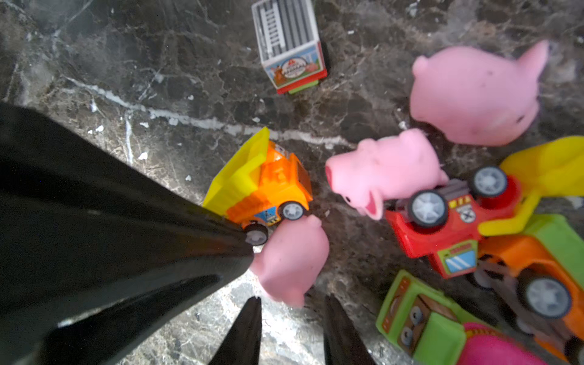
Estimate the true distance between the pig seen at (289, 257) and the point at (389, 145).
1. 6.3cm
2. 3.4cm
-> 1
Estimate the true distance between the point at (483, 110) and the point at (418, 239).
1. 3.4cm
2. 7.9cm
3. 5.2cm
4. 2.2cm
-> 3
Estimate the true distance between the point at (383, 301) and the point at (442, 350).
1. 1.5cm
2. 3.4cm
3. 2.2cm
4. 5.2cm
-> 2
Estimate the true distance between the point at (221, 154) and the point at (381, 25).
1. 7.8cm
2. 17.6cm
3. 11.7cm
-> 3
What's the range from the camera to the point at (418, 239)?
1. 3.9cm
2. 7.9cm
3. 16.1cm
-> 2
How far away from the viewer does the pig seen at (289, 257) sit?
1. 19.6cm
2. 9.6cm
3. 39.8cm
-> 2
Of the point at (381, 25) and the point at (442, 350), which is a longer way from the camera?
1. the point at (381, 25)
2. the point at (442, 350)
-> 1
